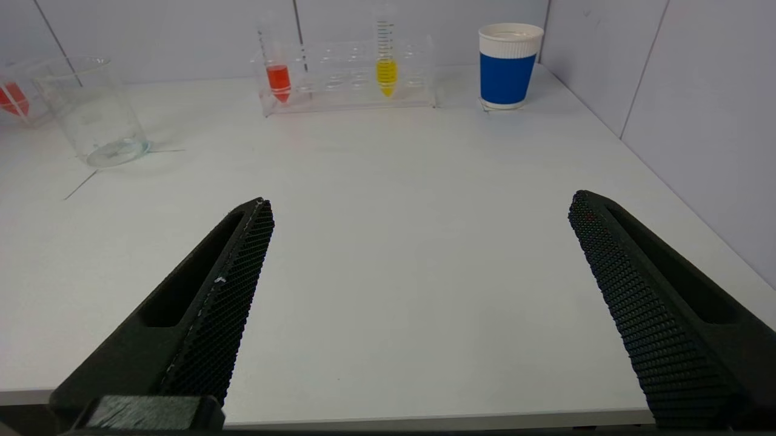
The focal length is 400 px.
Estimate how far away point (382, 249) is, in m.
0.321
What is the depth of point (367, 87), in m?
0.532
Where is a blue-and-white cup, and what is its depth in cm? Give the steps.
Location: (510, 40)
Opposite edges: (480, 66), (533, 66)
Apparent size = 533 − 480 = 53 px
Real size ≈ 6.4 cm
Distance = focal length × real size / apparent size = 400 × 6.4 / 53 = 48.3 cm
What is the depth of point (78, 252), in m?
0.336
